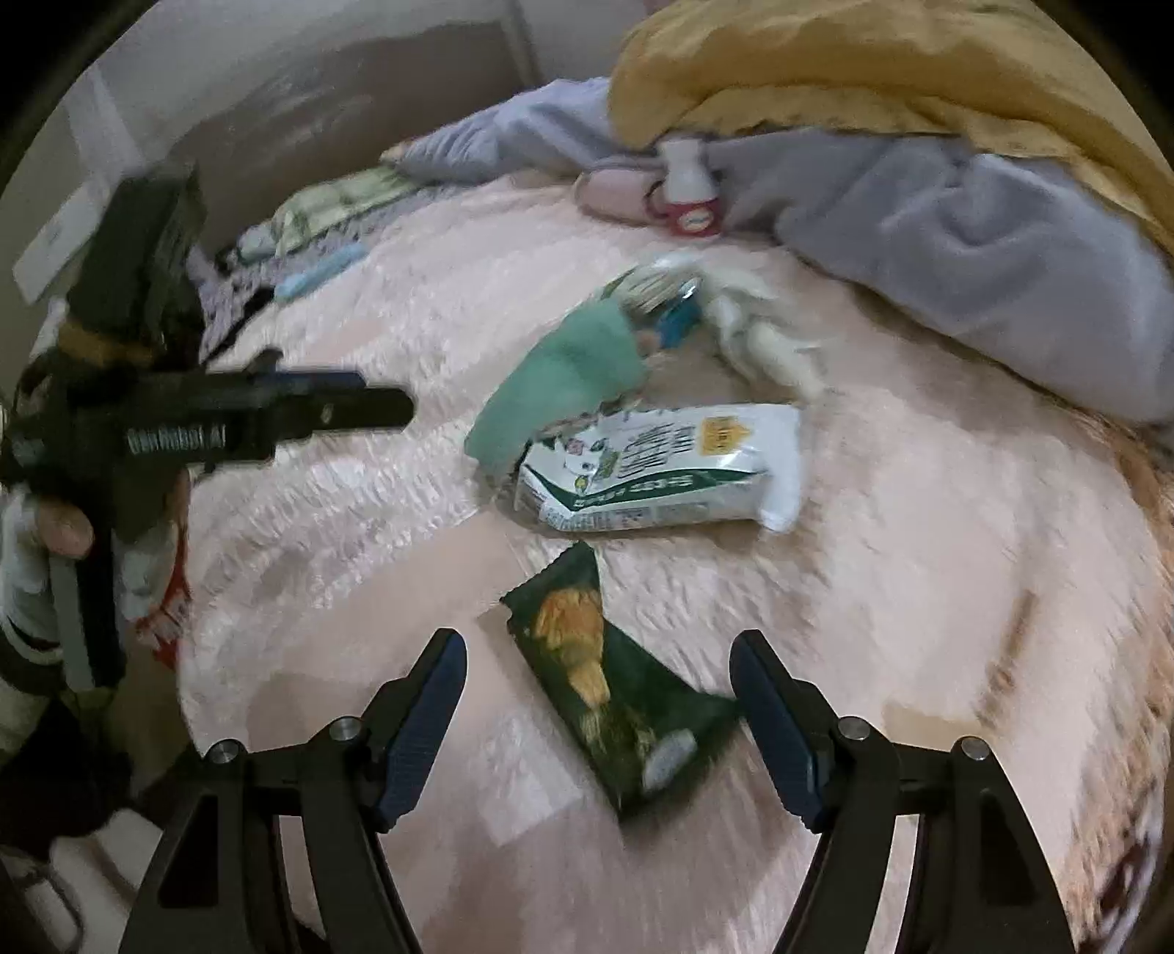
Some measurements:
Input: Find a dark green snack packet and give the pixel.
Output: (616,690)
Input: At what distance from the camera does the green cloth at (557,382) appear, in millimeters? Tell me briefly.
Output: I'd estimate 206 mm.
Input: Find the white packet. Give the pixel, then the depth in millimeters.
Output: (660,470), 185 mm
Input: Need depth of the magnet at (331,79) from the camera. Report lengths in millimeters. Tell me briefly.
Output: I can't see the magnet here.
